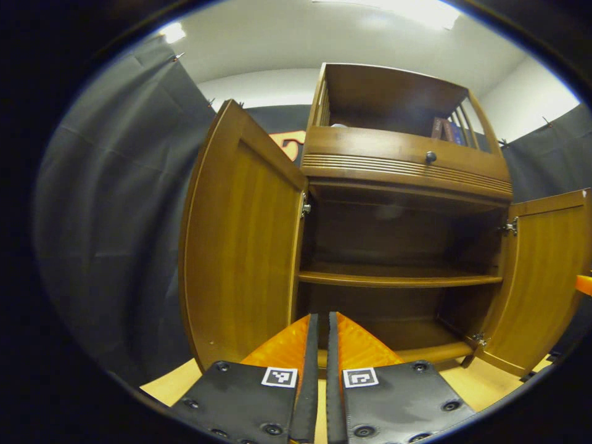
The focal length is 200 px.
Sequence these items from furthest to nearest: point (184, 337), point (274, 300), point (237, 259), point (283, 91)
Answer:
point (283, 91) > point (184, 337) > point (274, 300) > point (237, 259)

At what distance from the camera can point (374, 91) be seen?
602mm

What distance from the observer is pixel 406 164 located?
0.368 meters

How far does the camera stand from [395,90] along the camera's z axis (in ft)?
1.832

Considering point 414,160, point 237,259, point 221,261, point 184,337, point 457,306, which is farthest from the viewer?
point 184,337

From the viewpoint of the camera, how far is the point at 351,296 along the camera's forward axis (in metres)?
0.709

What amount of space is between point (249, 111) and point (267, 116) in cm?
17.6

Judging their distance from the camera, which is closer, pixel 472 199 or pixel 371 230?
pixel 472 199

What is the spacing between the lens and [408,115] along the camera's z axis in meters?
0.672

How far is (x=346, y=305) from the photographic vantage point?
0.712 m

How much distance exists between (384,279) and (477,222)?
423mm

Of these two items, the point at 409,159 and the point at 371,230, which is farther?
the point at 371,230

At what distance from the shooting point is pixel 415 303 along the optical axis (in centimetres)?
64.2

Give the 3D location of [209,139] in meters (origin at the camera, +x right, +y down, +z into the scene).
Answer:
(-0.075, -0.078, 0.143)

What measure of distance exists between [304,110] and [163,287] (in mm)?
1297

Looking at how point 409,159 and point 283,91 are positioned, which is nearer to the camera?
point 409,159

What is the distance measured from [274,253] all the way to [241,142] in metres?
0.188

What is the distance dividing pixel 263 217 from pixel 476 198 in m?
0.478

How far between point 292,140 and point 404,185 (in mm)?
754

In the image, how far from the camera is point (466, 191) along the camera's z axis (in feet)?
1.059

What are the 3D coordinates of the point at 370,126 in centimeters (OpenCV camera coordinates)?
(32.8, -50.8, 76.3)

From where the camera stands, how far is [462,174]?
0.329 m

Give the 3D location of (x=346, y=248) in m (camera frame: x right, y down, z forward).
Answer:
(0.193, 0.114, 0.728)
